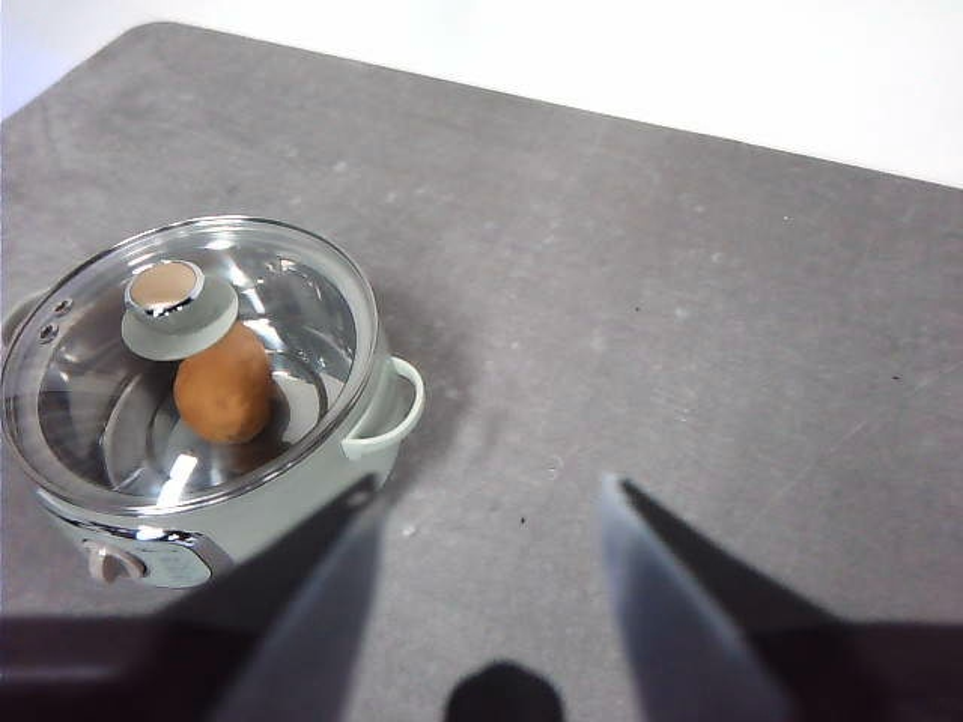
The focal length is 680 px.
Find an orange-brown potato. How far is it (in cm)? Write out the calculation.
Position in the image: (223, 384)
Edge pixels: (186, 422), (269, 363)
Apparent size = √((269 − 186)² + (422 − 363)²) = 102 px
True size ≈ 6.8 cm
Depth = focal length × true size / apparent size = 680 × 6.8 / 102 = 45.3 cm
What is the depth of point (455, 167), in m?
0.763
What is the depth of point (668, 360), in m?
0.599
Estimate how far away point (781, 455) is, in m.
0.541
